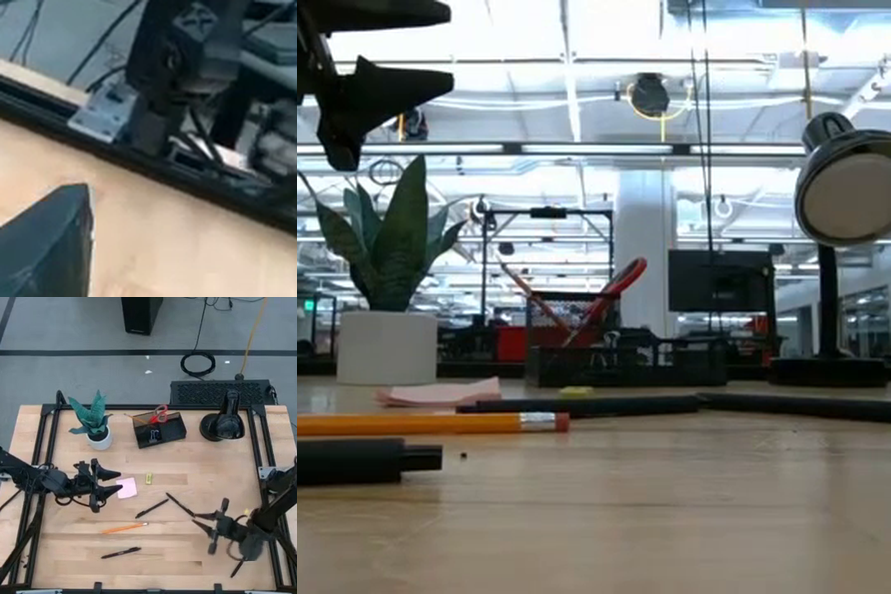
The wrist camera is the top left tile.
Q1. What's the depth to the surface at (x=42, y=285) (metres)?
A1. Approximately 0.080 m.

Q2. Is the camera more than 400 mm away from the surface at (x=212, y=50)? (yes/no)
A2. Yes.

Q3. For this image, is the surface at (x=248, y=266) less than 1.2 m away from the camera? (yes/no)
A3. Yes.

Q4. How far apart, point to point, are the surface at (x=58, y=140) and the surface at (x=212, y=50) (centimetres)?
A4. roughly 18.5 cm

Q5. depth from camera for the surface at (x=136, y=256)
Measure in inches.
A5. The camera is 20.7 in from the surface at (x=136, y=256).

